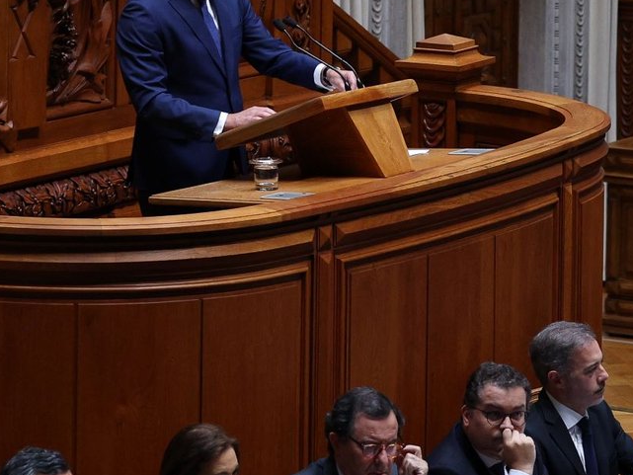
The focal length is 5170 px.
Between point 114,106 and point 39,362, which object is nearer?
point 39,362

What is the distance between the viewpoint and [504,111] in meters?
15.1

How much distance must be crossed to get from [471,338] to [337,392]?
92 cm

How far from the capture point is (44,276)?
11.2 metres

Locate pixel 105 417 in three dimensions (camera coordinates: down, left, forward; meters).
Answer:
(0.39, 0.46, 11.35)

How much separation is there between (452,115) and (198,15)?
92.7 inches

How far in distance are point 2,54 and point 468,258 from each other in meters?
1.63

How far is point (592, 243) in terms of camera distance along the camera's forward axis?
46.1 feet

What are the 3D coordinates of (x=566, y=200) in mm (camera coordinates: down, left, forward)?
(-96, -659, 13633)

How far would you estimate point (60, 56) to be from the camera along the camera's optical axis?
46.8ft

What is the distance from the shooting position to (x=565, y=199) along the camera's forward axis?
13632 millimetres

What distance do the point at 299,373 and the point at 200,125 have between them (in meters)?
0.89

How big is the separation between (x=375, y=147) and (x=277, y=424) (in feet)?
3.29

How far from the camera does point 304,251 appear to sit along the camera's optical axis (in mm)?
11799

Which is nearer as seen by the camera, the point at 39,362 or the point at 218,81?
the point at 39,362

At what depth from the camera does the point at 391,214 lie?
1227 cm

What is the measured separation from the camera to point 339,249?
12.0 metres

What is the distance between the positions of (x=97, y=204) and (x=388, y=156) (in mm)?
1887

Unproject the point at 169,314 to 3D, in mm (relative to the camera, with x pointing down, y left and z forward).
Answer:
(169, 324, 11364)

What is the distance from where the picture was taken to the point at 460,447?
37.9 ft
